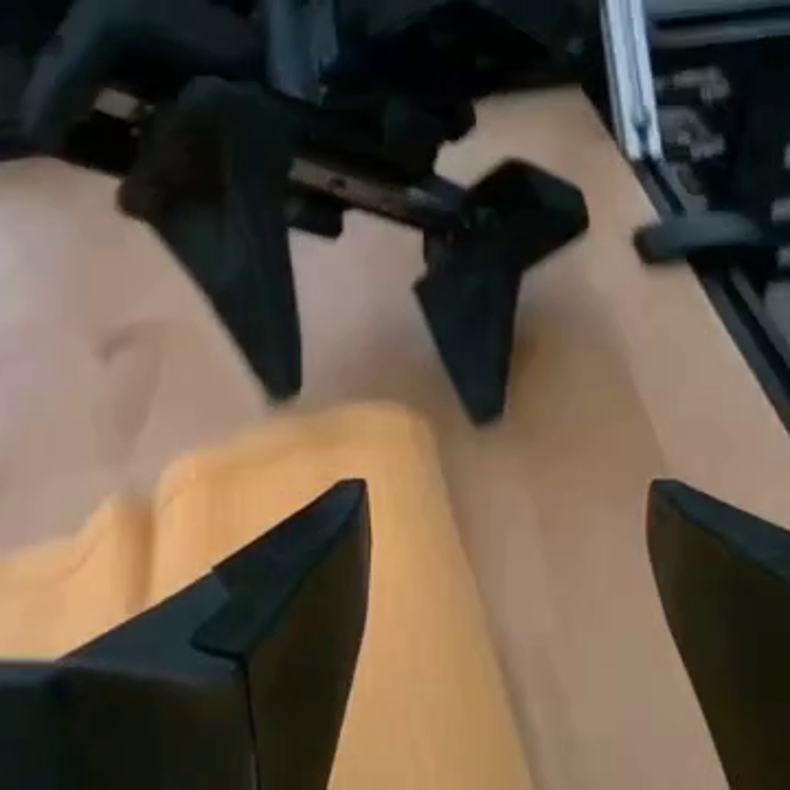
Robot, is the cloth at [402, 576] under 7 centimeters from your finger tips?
no

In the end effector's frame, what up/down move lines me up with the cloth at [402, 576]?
6.1 centimeters down

